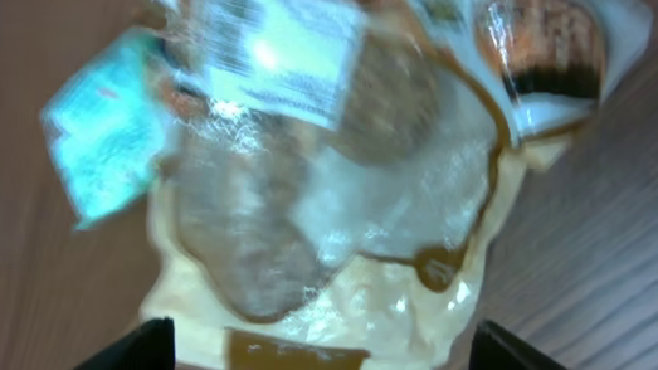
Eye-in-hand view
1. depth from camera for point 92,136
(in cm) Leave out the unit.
22.2
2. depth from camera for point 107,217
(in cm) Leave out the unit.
27.7
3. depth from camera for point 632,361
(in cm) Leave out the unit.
18.4
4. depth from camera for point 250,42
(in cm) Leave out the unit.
15.1
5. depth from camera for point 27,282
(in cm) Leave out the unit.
33.5
